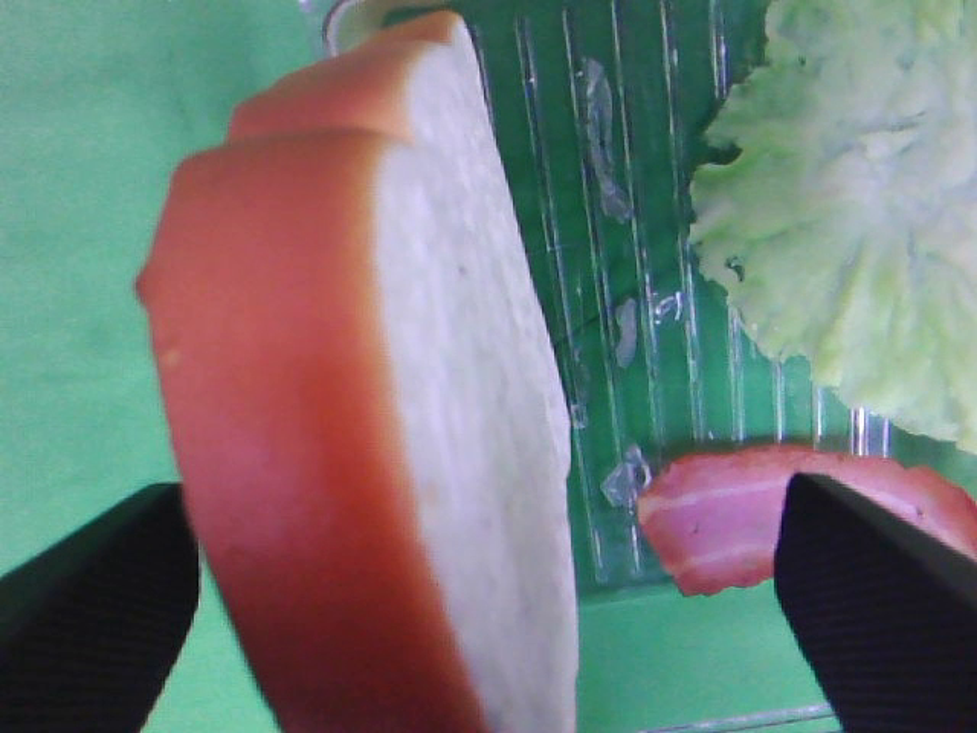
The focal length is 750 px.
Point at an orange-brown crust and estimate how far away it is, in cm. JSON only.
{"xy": [260, 293], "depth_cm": 6.1}
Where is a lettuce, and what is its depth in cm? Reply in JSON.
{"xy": [835, 228], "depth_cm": 19.2}
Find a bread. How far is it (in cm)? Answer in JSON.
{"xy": [361, 381], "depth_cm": 6.1}
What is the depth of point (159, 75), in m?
0.176
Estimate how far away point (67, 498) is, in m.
0.219
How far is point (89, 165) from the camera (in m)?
0.183
